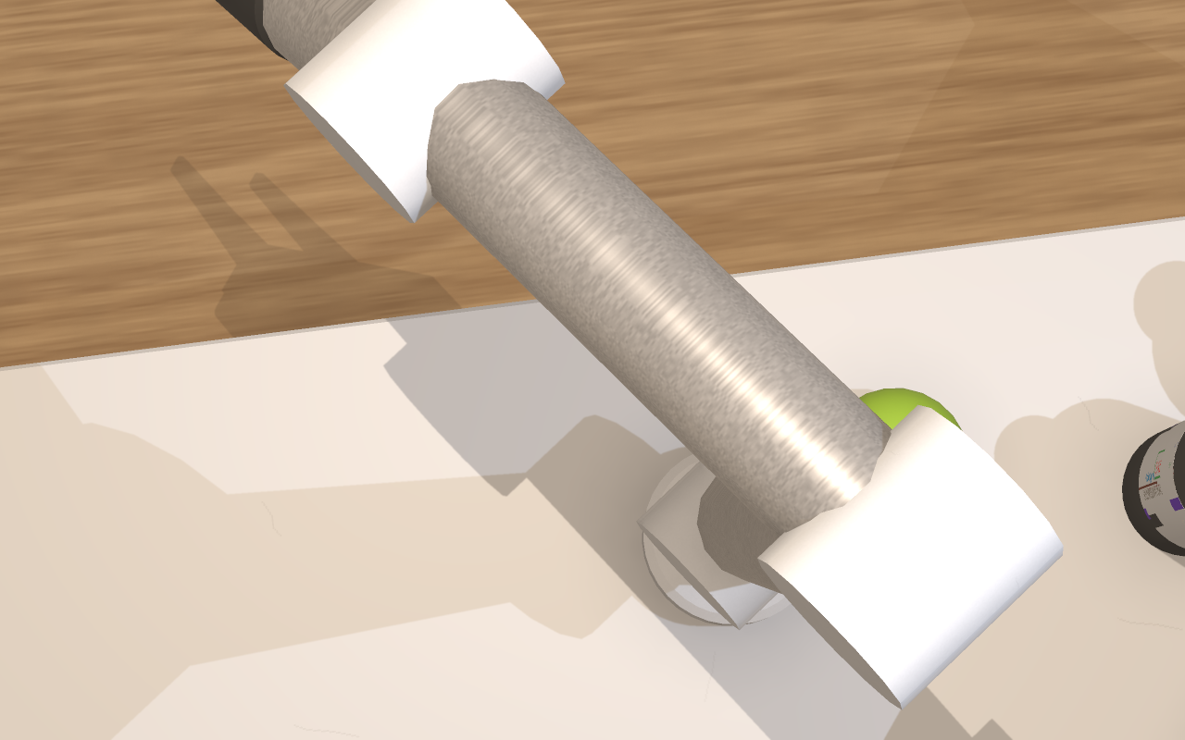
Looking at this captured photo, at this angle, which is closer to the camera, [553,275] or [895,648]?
[895,648]

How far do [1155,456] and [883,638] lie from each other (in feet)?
1.515

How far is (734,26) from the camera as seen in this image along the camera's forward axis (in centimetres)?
211.5

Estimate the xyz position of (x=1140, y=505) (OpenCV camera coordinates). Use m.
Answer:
(0.246, 0.061, 1.284)

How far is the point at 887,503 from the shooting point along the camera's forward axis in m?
0.828

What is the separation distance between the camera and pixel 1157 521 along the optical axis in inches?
49.77

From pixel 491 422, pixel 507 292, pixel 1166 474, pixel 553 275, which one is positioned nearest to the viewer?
pixel 553 275

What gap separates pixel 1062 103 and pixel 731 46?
24.7 cm

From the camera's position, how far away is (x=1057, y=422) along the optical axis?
132.3 centimetres

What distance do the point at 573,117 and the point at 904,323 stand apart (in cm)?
81.1

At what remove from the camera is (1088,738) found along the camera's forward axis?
1307 millimetres

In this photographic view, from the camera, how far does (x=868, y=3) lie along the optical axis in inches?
83.36

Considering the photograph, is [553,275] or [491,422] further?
[491,422]

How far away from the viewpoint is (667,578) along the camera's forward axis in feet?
4.198

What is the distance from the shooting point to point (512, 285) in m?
2.092

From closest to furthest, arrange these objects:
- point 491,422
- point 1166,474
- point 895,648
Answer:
point 895,648 → point 1166,474 → point 491,422

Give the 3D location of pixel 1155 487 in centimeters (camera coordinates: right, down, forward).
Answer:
(24.4, 5.1, 124.3)

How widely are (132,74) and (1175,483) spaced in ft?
3.641

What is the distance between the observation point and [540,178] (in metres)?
0.882

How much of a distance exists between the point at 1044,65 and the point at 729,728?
3.067 feet

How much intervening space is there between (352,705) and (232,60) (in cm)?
90.3

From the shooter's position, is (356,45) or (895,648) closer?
(895,648)

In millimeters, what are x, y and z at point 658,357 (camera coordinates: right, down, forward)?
(20, -4, 862)
